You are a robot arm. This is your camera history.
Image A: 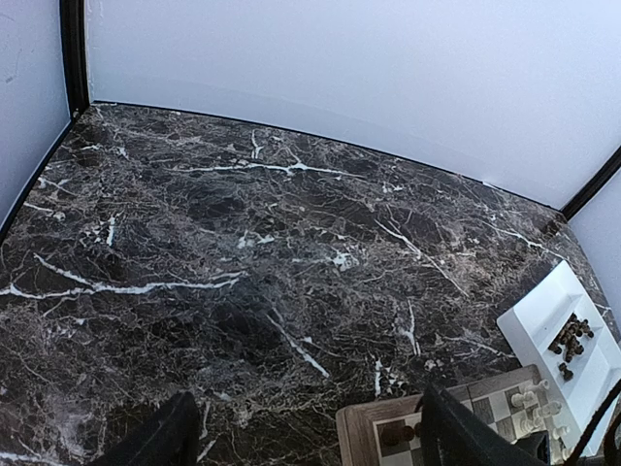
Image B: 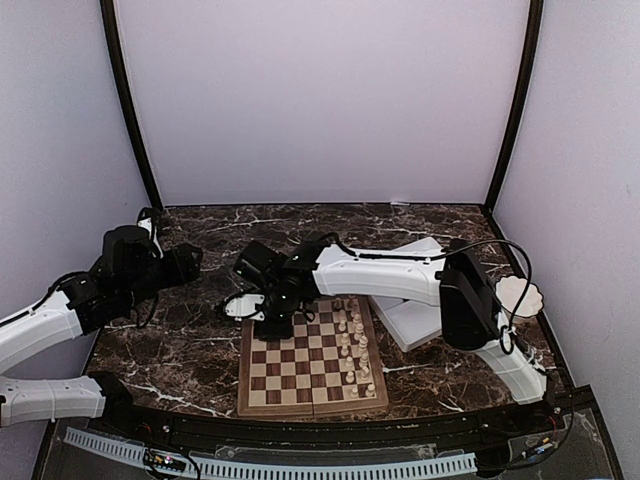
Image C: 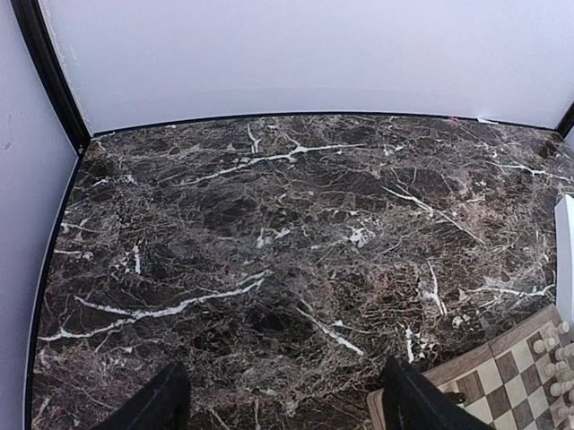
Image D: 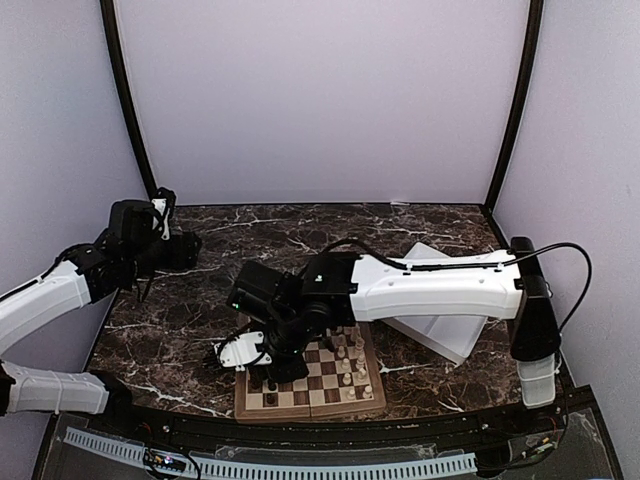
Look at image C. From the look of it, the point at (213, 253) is 34.6 cm from the camera.
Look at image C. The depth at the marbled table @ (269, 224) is 37.2 cm.
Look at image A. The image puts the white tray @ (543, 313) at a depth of 44.1 cm.
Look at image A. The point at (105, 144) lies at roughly 39.6 cm from the camera.
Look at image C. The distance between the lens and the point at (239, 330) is 29.6 cm.
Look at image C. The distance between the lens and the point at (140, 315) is 29.7 cm.
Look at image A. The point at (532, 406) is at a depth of 30.1 cm.
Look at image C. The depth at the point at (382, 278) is 33.4 cm.
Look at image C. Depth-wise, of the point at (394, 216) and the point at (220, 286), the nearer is the point at (220, 286).
